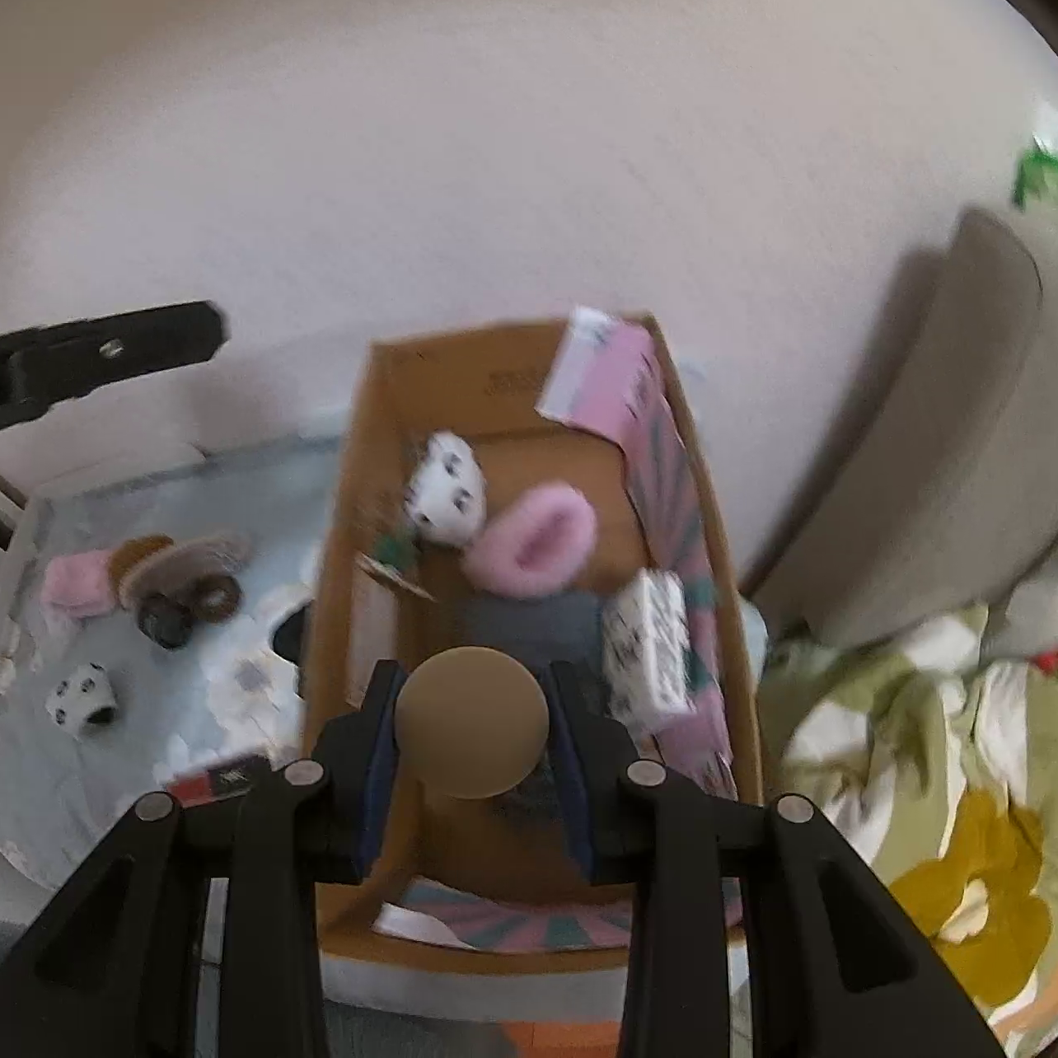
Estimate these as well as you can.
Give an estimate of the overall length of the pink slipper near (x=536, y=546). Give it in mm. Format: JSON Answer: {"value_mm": 72}
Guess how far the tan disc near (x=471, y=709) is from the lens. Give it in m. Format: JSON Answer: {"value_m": 0.098}
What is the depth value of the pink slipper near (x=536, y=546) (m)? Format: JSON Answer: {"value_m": 0.261}
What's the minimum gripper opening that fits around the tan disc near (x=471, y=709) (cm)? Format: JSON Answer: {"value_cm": 3.1}
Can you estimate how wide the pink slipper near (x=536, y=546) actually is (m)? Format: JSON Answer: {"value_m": 0.052}
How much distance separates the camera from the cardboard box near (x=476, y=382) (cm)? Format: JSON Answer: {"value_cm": 30.8}
